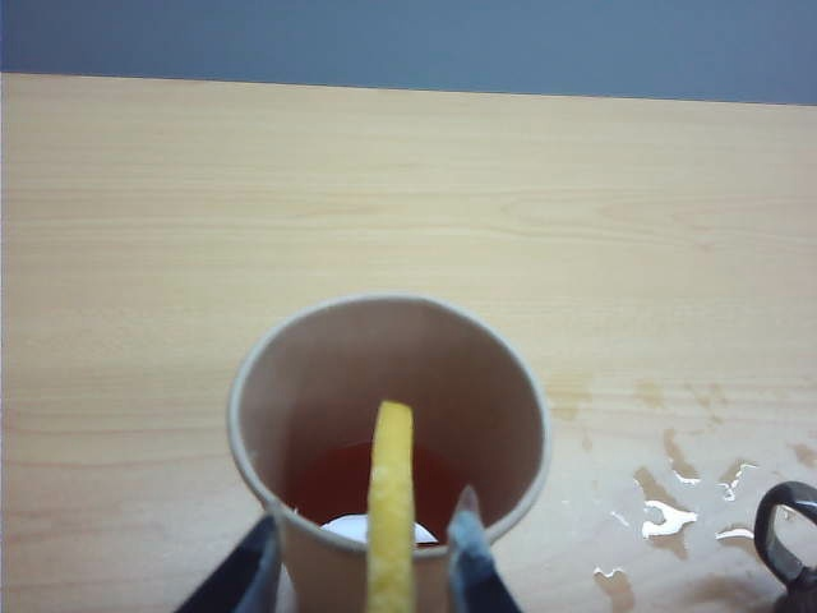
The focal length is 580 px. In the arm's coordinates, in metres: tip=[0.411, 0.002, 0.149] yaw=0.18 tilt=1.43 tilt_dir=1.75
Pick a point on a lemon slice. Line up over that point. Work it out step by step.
Lemon slice: pixel (389, 568)
Going straight down, the gripper lands at: (362, 540)
Gap right in the image ~ 0.004 m
Gap up in the image ~ -0.010 m
Image right, in the arm's axes = (cos(yaw), sin(yaw)) = (cos(0.18), sin(0.18)) = (0.984, 0.179)
Image up, in the arm's axes = (-sin(yaw), cos(yaw)) = (-0.179, 0.984)
Move = gap right * image right + gap up * image up = 0.004 * (0.984, 0.179) + (-0.010) * (-0.179, 0.984) = (0.006, -0.009) m
New position = tip + move = (0.411, 0.002) + (0.006, -0.009) = (0.417, -0.007) m
Length of the move = sqrt(0.006**2 + (-0.009)**2) = 0.011 m
Lined up to begin with (within 0.02 m)? 0.011 < 0.02, so yes
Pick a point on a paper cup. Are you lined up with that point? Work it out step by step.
Paper cup: pixel (310, 386)
Going straight down, the gripper lands at: (362, 540)
Gap right in the image ~ -0.022 m
Gap up in the image ~ 0.067 m
Image right, in the arm's axes = (cos(yaw), sin(yaw)) = (cos(0.18), sin(0.18)) = (0.984, 0.179)
Image up, in the arm's axes = (-sin(yaw), cos(yaw)) = (-0.179, 0.984)
Move = gap right * image right + gap up * image up = -0.022 * (0.984, 0.179) + 0.067 * (-0.179, 0.984) = (-0.034, 0.062) m
New position = tip + move = (0.411, 0.002) + (-0.034, 0.062) = (0.377, 0.064) m
Length of the move = sqrt((-0.034)**2 + 0.062**2) = 0.071 m
Lined up (within 0.02 m)? 0.071 >= 0.02, so no
